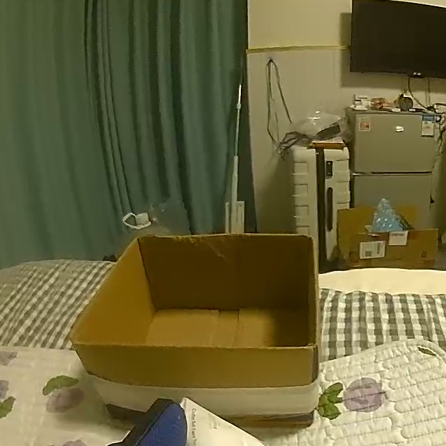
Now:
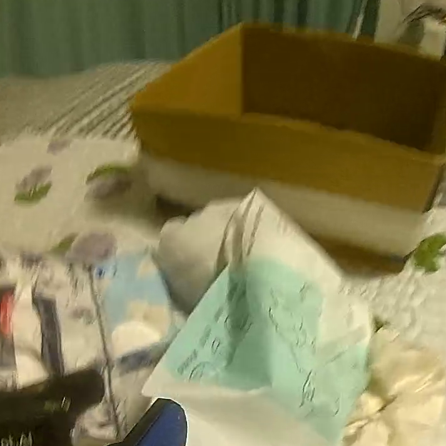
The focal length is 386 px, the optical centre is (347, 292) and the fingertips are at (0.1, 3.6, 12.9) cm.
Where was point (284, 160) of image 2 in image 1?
[200, 371]
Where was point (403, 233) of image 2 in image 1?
[303, 400]
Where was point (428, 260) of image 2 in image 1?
[331, 409]
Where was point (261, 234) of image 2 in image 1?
[199, 433]
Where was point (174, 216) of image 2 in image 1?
[126, 419]
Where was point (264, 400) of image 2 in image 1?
out of view
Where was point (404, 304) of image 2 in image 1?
out of view
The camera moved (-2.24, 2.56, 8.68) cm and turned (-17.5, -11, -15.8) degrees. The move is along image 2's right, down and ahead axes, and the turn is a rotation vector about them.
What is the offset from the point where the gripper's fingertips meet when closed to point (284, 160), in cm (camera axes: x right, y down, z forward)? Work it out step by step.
Match in image 1: (200, 371)
Lens distortion: too large to triangulate
Estimated depth ≈ 22.7 cm
Right of the camera ≈ -3.9 cm
Down from the camera ≈ -8.2 cm
From the fingertips = (right, down, depth) - fingertips = (-3.9, -8.2, 22.7) - (0.1, 3.6, 12.9) = (-4.0, -11.8, 9.8) cm
Would the fingertips close on that exact spot? no
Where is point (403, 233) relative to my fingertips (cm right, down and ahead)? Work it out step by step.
Match in image 1: (303, 400)
Lens distortion: too large to triangulate
Estimated depth ≈ 25.9 cm
Right of the camera = (x - centre x) × depth / focal length = (403 - 347) × 25.9 / 386 = 3.8 cm
Down from the camera = (y - centre y) × depth / focal length = (233 - 292) × 25.9 / 386 = -4.0 cm
From the fingertips = (right, down, depth) - fingertips = (3.8, -4.0, 25.9) - (0.1, 3.6, 12.9) = (3.7, -7.6, 13.0) cm
Would the fingertips close on that exact spot? no
